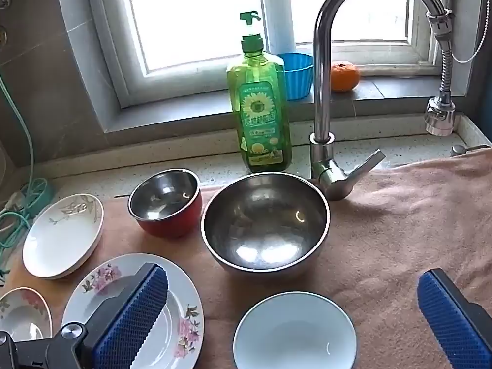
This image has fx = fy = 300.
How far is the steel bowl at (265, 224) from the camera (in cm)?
34.2
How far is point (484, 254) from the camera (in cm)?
34.5
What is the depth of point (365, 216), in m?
0.415
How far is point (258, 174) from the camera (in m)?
0.388
